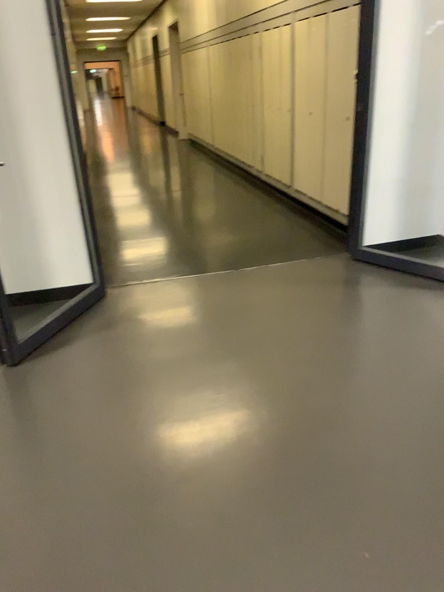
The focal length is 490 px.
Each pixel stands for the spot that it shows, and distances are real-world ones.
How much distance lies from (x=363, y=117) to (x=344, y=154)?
1.98 feet

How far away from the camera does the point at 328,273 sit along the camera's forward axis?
3617mm

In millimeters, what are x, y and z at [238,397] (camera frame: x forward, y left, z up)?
(2293, -80, -502)

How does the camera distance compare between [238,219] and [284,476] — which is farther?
[238,219]

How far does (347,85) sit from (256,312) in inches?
83.5

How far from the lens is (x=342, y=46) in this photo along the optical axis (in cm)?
391

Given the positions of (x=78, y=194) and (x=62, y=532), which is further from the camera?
(x=78, y=194)

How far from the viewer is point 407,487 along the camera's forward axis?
1.74 meters

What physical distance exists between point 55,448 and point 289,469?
945mm

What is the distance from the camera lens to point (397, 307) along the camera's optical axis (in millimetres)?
3053

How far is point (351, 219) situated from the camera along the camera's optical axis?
385 cm

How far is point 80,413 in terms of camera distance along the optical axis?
2221 millimetres

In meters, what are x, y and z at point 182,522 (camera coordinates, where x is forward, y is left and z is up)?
(1.66, 0.13, -0.78)

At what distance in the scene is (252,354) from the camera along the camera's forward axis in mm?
2641

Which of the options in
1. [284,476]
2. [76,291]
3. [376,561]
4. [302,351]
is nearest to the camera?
[376,561]

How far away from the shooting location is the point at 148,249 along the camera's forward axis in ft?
13.9

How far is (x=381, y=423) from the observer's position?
6.78ft

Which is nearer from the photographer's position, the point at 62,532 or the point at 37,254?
the point at 62,532

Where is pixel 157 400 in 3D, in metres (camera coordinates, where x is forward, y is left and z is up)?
(2.30, 0.30, -0.51)

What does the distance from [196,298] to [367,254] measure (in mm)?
1406

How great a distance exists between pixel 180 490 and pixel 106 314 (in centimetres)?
160

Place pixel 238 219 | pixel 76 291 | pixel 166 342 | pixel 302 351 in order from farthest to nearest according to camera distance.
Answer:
pixel 238 219, pixel 76 291, pixel 166 342, pixel 302 351

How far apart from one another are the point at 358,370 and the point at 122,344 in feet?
4.22
